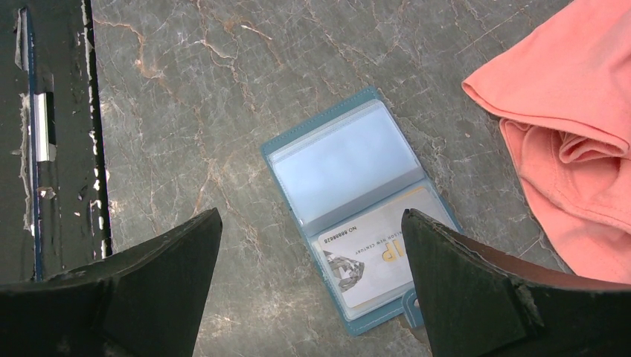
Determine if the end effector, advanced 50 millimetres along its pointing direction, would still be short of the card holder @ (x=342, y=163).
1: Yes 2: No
1
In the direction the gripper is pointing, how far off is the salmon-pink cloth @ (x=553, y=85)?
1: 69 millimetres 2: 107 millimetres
2
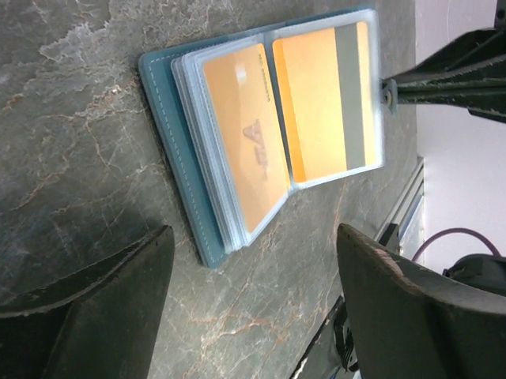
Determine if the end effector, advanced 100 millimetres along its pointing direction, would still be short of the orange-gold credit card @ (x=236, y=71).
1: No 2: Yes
1
